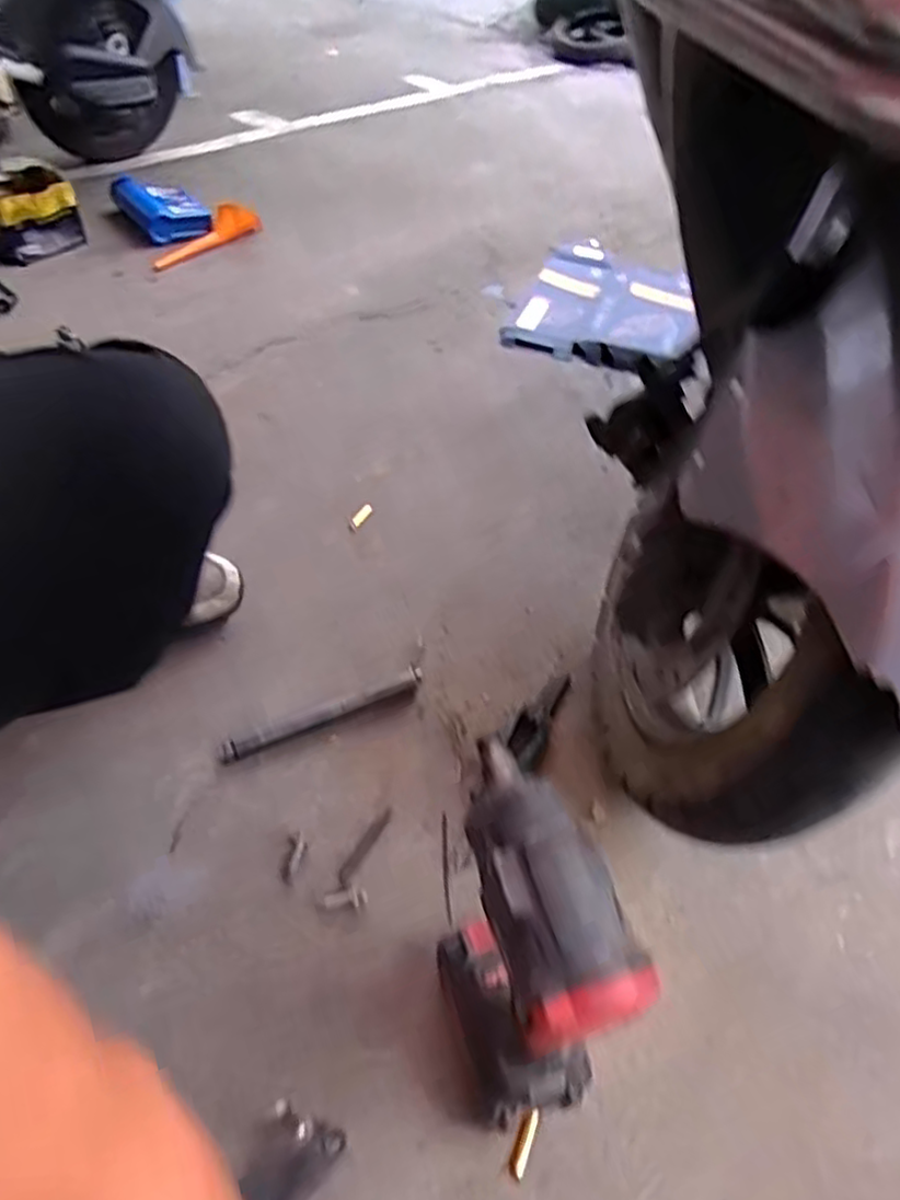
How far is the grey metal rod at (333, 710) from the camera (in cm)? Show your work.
Opposite edges: (219, 759), (422, 677)
Real size: about 20.7 cm
Size in pixels = sqrt((422 - 219)^2 + (759 - 677)^2) = 219 px
Focal length: about 740 px
Distance from the camera = focal length * real size / size in pixels = 740 * 20.7 / 219 = 69.9 cm
